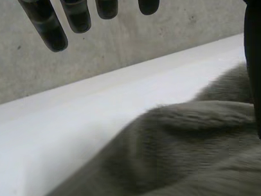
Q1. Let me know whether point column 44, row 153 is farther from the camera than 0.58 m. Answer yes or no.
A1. no

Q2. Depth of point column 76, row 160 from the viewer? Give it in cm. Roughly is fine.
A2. 23 cm

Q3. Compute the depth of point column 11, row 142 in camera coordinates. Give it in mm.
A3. 320 mm

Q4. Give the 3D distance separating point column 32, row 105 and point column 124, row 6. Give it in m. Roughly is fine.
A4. 0.30 m

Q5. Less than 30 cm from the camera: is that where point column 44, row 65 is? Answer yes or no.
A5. no

